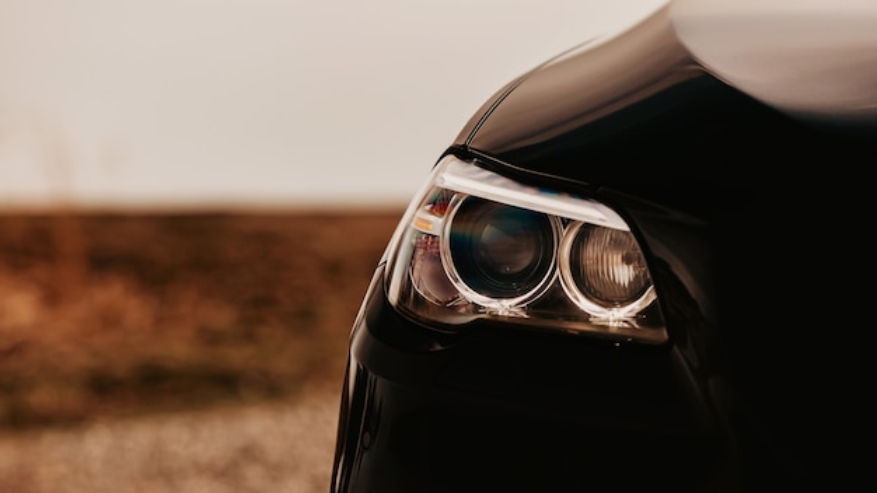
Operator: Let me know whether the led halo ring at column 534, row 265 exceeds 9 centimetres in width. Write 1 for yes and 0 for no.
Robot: 1
